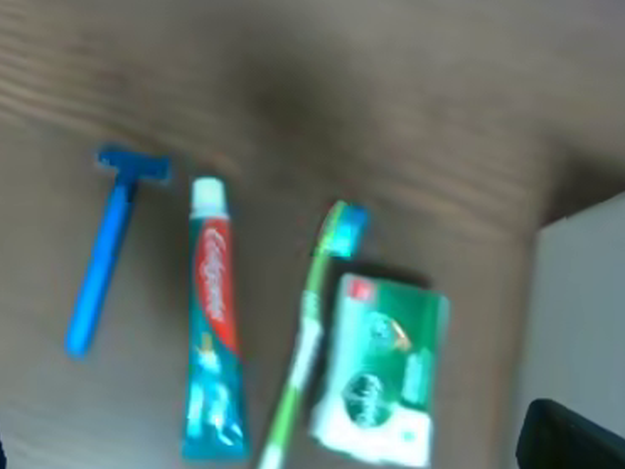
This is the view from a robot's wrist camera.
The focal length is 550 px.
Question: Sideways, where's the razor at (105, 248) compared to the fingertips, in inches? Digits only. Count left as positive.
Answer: +2.9

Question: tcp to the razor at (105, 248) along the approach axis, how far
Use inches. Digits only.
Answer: 7.4

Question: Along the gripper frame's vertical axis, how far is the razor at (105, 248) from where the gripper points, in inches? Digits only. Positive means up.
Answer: -2.4

